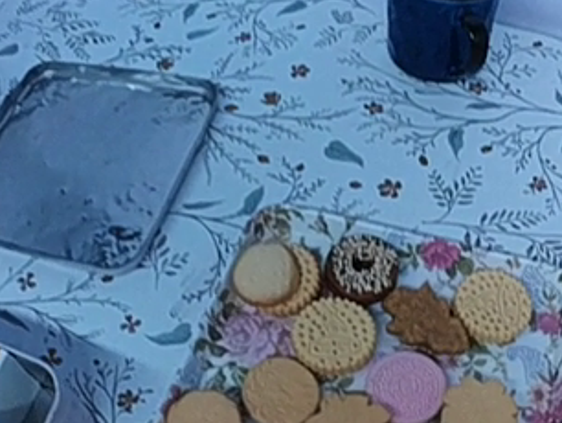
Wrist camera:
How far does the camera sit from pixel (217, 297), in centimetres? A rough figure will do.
roughly 36 centimetres
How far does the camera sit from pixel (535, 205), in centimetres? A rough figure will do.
roughly 41 centimetres
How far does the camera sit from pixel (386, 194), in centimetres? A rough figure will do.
roughly 42 centimetres
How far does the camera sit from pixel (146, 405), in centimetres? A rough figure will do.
roughly 34 centimetres
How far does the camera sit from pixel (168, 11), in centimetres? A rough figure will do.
roughly 57 centimetres
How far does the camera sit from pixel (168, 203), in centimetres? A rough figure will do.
roughly 42 centimetres
